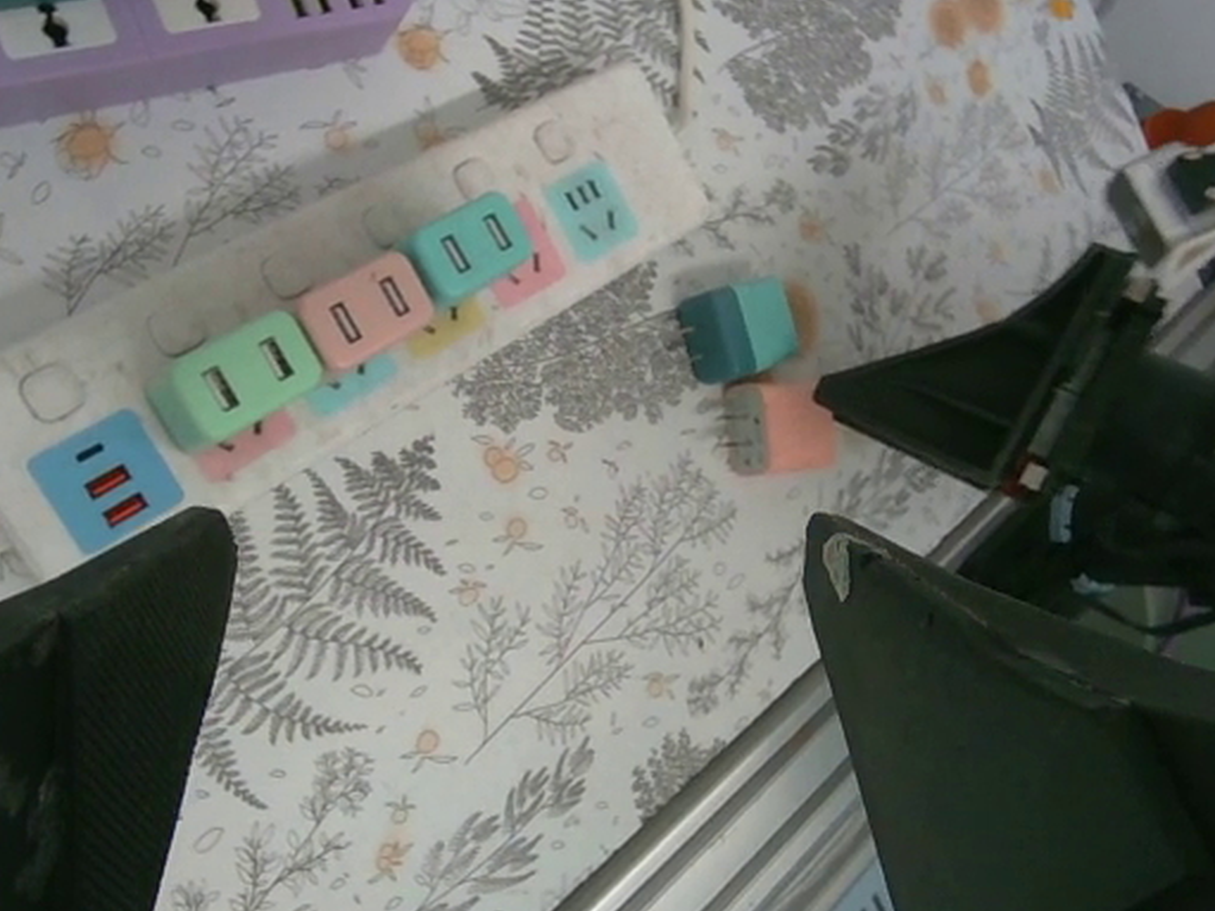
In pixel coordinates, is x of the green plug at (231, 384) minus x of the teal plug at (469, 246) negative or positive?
negative
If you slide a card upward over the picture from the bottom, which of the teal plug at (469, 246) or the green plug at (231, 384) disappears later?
the teal plug
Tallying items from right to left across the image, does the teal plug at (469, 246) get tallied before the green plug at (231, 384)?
yes
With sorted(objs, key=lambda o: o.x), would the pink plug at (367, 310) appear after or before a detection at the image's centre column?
before
